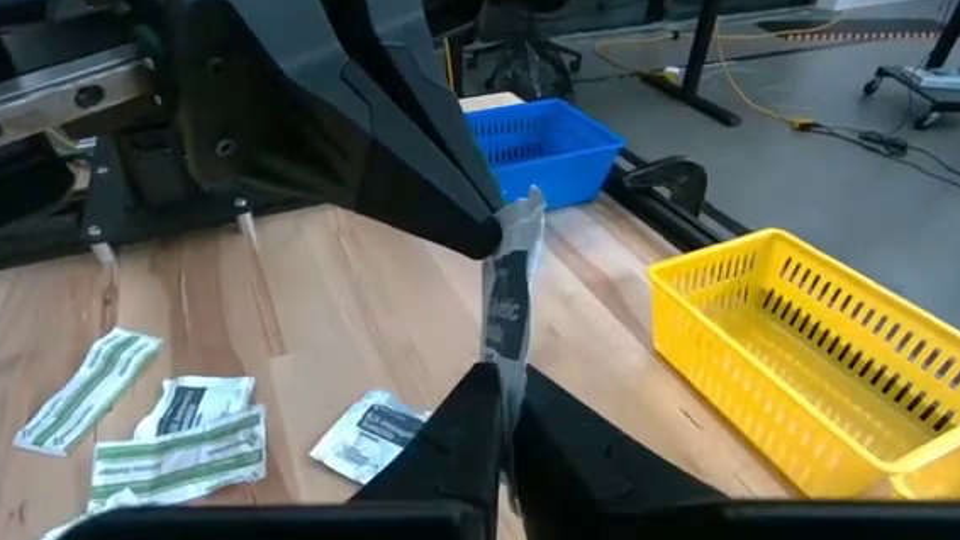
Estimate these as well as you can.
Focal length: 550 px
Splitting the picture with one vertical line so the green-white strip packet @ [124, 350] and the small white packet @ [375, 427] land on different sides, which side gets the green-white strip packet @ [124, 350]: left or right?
Left.
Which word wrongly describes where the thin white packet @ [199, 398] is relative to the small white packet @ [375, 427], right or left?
Right.
